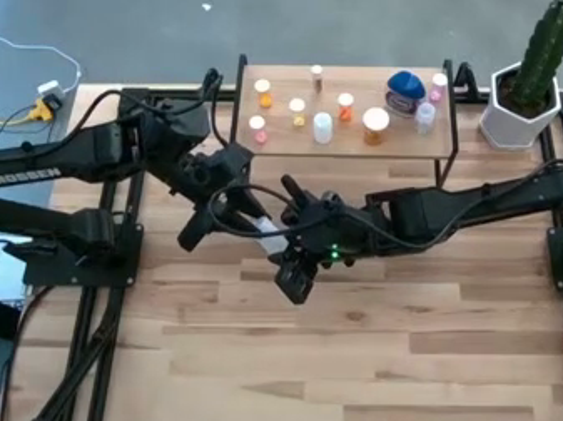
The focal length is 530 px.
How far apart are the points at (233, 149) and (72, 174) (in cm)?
21.5
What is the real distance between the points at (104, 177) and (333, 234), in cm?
31.8
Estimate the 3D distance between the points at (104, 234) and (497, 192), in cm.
65.0
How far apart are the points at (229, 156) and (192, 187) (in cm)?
7.7
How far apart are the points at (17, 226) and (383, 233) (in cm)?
55.2
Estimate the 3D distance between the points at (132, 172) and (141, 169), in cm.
1.3
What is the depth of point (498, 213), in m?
0.650
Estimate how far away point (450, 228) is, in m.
0.651
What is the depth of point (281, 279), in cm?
70.1
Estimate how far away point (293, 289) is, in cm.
70.6
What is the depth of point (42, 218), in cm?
83.5
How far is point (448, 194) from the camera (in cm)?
66.2
